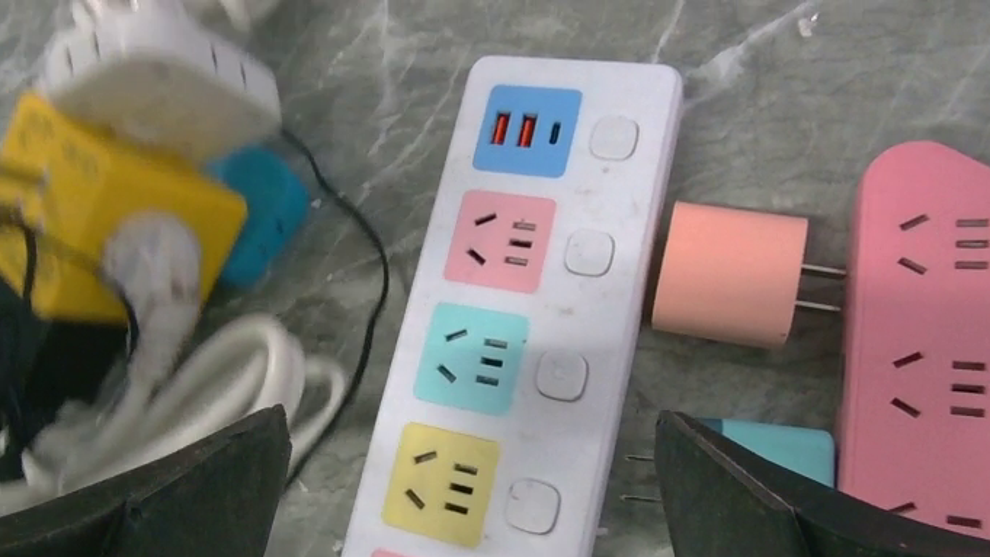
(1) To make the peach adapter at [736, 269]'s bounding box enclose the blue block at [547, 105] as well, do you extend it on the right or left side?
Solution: Left
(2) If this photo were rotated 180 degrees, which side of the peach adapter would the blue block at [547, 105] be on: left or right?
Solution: Right
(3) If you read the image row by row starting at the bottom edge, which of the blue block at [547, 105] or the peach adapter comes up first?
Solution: The peach adapter
